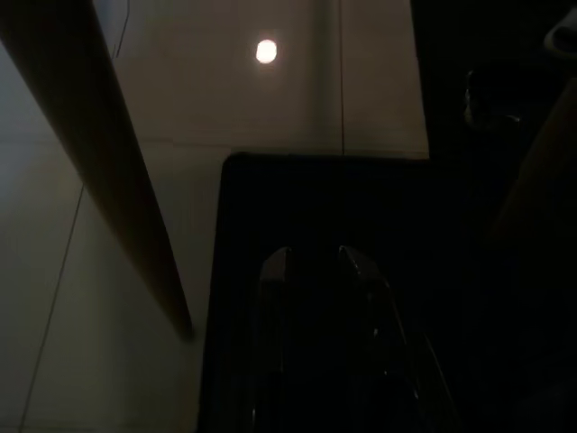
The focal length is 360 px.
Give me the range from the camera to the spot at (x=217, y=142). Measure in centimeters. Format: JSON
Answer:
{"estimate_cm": 87.6}
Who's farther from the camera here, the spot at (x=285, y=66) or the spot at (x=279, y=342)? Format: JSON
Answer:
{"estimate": "spot at (x=285, y=66)"}
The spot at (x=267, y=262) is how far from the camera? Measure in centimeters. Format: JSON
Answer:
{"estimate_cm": 9.6}
